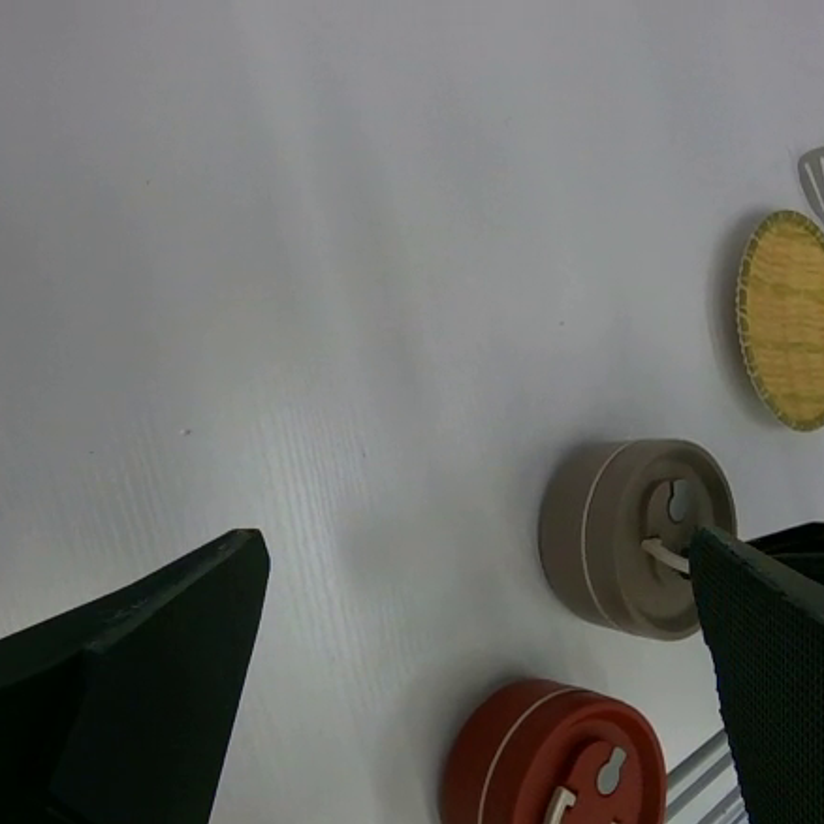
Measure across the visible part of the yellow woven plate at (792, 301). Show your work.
Actual size ≈ 17.6 cm
Edge pixels: (775, 213), (814, 428)
Size in the image = √((814 − 775)² + (428 − 213)²) = 219 px
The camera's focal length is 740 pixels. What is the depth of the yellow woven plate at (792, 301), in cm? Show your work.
Depth = focal length × actual size ÷ size in the image = 740 × 17.6 ÷ 219 = 59.5 cm
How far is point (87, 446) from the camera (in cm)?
28.9
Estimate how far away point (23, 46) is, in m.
0.278
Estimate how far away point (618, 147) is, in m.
0.488
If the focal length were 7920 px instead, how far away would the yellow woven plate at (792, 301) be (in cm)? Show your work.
Depth = focal length × actual size ÷ size in the image = 7920 × 17.6 ÷ 219 = 636.5 cm
